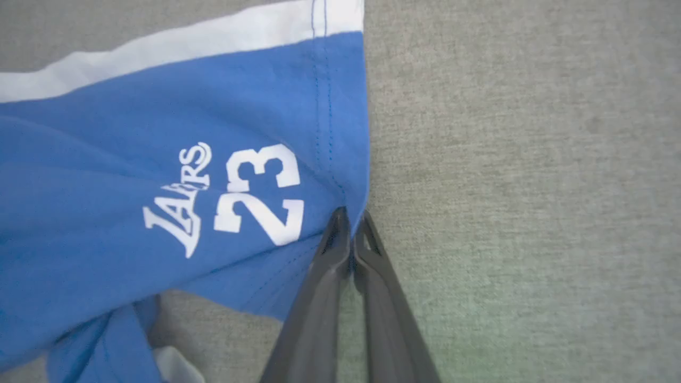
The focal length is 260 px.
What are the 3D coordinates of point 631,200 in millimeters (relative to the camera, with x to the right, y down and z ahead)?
(102, 4, 87)

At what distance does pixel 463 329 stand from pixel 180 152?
0.412 feet

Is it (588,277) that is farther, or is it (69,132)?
(69,132)

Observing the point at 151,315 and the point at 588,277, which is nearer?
the point at 588,277

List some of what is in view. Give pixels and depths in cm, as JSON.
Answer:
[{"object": "garment", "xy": [160, 158], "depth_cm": 10.7}]

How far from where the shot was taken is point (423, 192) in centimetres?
9.6

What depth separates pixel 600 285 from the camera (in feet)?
0.282

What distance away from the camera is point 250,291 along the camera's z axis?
3.84 inches

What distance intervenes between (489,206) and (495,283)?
2.7 centimetres

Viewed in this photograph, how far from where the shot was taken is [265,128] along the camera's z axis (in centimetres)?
10.1

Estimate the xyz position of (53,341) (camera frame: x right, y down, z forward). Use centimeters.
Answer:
(-11.2, 5.9, 9.5)

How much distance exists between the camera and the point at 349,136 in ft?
0.311

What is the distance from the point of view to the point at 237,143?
10.4 cm

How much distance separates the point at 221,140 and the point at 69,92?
0.284ft

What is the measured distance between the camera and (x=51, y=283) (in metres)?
0.097

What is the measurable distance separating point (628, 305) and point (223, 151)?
0.155m

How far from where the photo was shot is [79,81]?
0.121m
